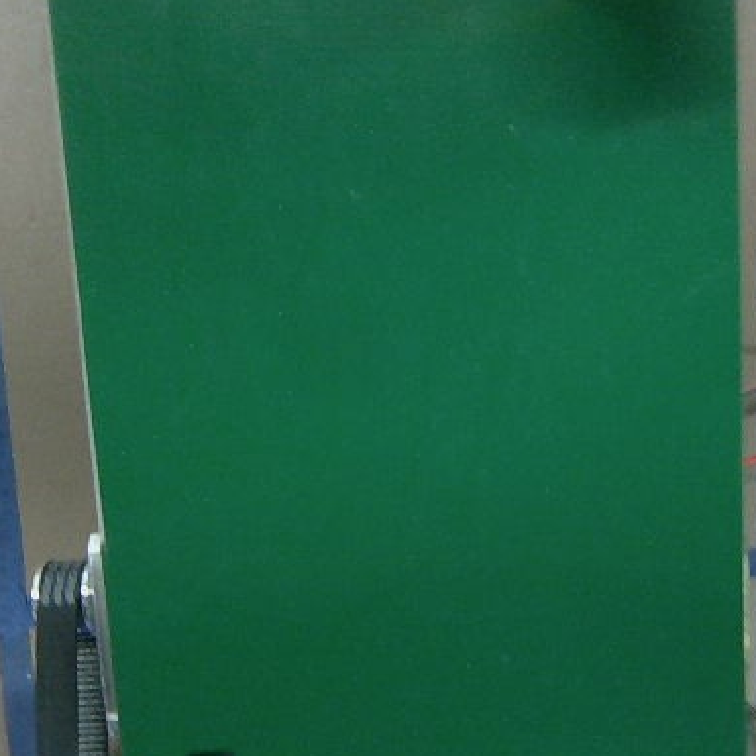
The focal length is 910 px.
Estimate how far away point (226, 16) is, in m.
0.191
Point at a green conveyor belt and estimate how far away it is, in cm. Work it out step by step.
Location: (407, 213)
Edges: (97, 441), (739, 433)
Size in pixels = √((739 − 97)² + (441 − 433)²) = 642 px
Real size ≈ 14.5 cm
Depth = focal length × real size / size in pixels = 910 × 14.5 / 642 = 20.6 cm
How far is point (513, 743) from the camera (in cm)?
21.8
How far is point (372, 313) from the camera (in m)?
0.202
